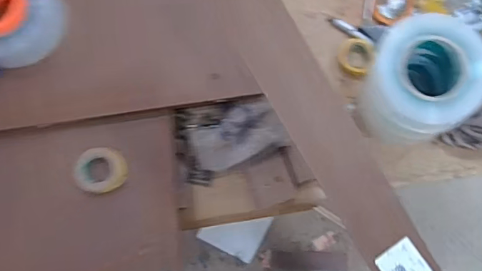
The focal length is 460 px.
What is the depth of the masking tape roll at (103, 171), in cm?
62.5
